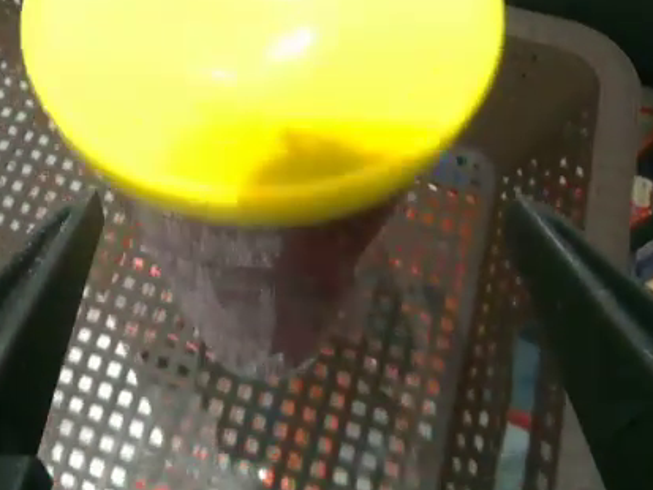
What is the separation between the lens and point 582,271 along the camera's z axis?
0.354 ft

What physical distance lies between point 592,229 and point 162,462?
227mm

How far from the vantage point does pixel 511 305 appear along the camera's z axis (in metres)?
0.260

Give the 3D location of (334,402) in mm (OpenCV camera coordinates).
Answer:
(3, 82, 275)

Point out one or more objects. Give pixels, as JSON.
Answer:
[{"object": "flat yellow plastic lid", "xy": [263, 65]}]

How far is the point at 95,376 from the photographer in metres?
0.266

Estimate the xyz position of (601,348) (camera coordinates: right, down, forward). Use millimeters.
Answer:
(48, 18, 99)

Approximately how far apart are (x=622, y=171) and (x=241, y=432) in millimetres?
217

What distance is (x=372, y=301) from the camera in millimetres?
291

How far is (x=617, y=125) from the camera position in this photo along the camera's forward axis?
0.844 ft

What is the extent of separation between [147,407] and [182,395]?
1.9 cm

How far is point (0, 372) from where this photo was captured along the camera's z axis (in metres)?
0.074

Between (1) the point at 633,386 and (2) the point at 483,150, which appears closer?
(1) the point at 633,386

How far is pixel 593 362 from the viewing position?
0.332 feet

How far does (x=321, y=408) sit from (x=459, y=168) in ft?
0.520

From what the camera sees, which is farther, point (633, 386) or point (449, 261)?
point (449, 261)

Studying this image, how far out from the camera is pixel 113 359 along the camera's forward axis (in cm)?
27.0

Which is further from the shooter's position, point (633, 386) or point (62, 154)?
point (62, 154)
